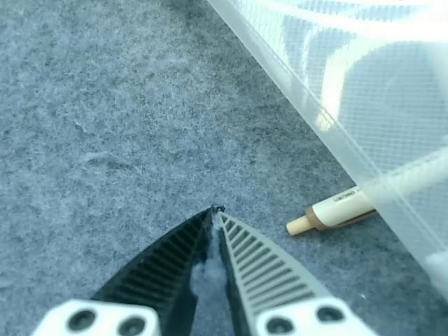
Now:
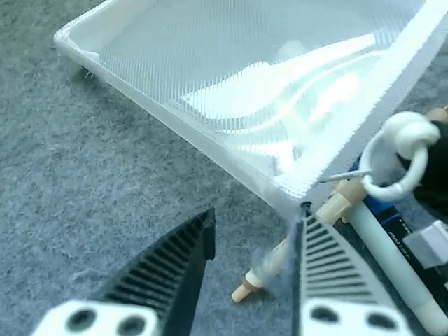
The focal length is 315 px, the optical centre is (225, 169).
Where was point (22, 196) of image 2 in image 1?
[30, 39]
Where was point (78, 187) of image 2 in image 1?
[104, 43]
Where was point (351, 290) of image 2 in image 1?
on the gripper
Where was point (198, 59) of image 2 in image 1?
out of view
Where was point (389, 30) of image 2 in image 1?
out of view
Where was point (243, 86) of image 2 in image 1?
out of view
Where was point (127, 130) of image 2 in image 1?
out of view
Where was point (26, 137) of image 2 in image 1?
out of view
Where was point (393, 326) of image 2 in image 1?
on the gripper
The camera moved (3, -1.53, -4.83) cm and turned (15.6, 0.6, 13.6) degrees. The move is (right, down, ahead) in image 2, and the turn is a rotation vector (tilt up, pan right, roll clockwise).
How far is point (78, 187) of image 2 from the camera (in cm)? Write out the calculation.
Same point in image 1: (104, 43)
Lens distortion: small
With the camera's turn undone = (104, 43) rotated by (-15.6, -0.6, -13.6) degrees = (92, 164)
Parallax in y = 164 - 187 = -23 px
Pixels from centre = 164 - 169 = -5 px
Depth = (focal length · move down - pixels from centre · move ahead) / parallax = (315 · (-1.53) - (-5) · (-4.83)) / (-23) = (-481.95 - 24.15) / (-23) = -506.1 / (-23) = 22.0 cm
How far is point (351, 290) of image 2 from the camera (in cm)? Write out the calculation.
Same point in image 1: it moves with the camera, so can't triangulate
Depth ≈ 8.6 cm
